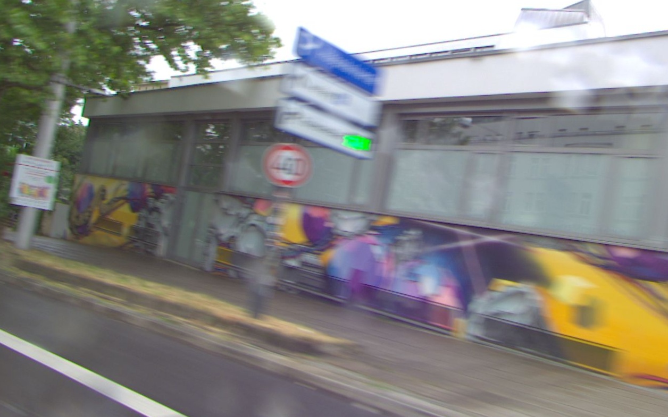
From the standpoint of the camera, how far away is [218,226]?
56.3 feet

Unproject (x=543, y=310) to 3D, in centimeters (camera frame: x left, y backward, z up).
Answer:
(-382, -914, -179)

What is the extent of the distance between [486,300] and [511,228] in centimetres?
149

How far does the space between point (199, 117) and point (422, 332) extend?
40.2ft

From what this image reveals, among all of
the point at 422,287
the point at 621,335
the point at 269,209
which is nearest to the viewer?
the point at 621,335

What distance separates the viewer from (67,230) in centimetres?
2621

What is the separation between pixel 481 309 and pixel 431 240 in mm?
1898

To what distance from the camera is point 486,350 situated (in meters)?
9.31

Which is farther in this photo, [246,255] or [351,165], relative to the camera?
[246,255]

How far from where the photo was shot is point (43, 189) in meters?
13.9

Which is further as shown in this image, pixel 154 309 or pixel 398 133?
pixel 398 133

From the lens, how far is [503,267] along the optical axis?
9838mm

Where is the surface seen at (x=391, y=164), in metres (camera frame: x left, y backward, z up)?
(-1.40, -12.71, 1.00)

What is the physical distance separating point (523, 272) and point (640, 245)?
2.07m

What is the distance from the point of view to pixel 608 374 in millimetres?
8116

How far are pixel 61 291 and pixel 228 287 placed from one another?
15.6ft

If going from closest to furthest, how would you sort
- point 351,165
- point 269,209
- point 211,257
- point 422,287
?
point 422,287, point 351,165, point 269,209, point 211,257

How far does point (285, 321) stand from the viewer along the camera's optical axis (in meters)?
9.30

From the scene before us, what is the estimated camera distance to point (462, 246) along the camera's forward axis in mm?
10595

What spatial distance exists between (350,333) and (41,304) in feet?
15.9

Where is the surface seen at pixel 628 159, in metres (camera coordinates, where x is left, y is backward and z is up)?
(-5.17, -8.79, 0.85)

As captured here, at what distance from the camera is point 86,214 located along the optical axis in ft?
81.5

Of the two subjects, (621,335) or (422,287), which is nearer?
(621,335)
